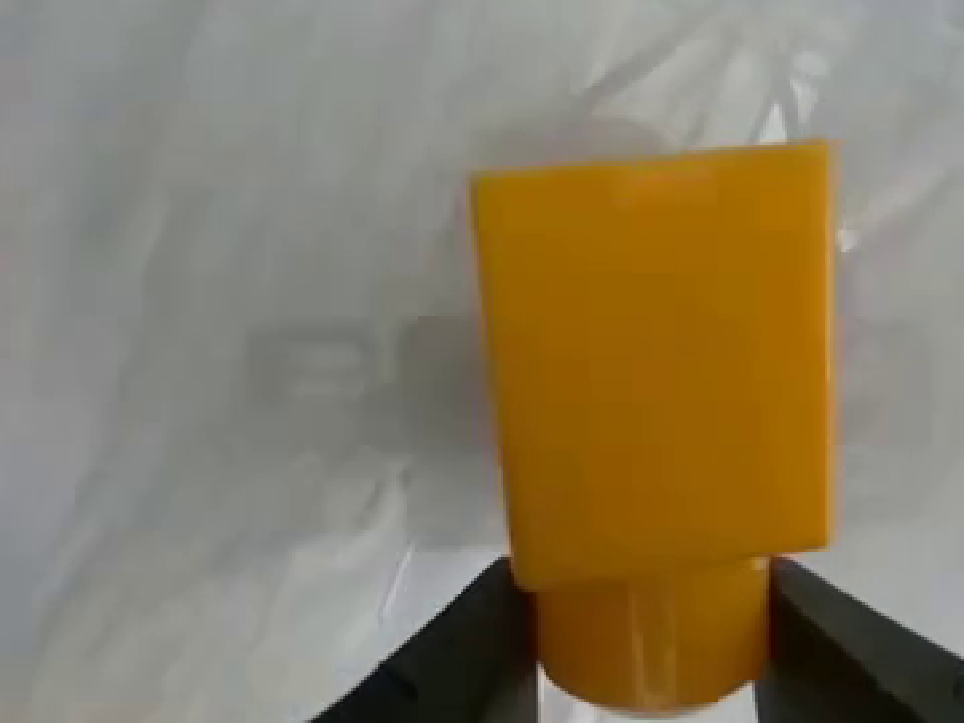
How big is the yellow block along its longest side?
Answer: Around 53 mm long.
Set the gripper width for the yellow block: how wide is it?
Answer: I'd estimate 31 mm.
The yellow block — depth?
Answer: The yellow block sits about 76 mm away.
